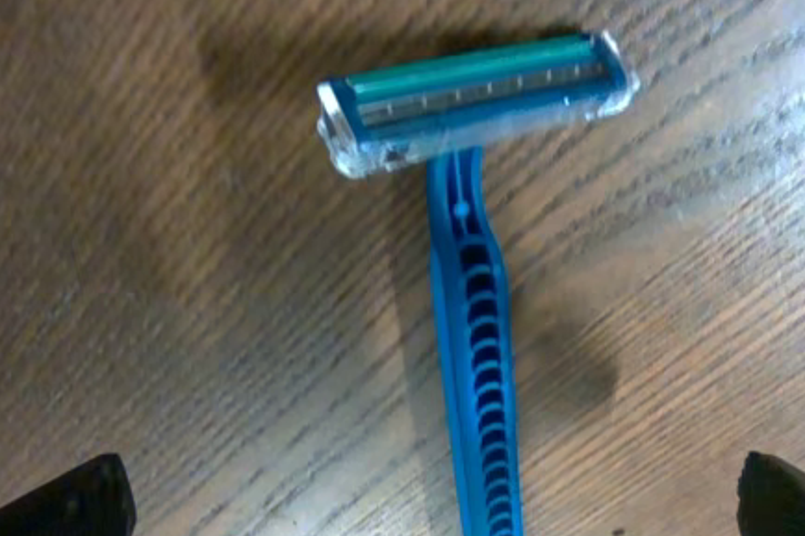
For the hand to aim right at the blue razor, up or down according to its camera?
[A] up [B] down
Answer:
A
Can you tell how far the blue razor is from the camera?
[A] 60.3 cm [B] 7.2 cm [C] 29.7 cm [D] 14.6 cm
Answer:
B
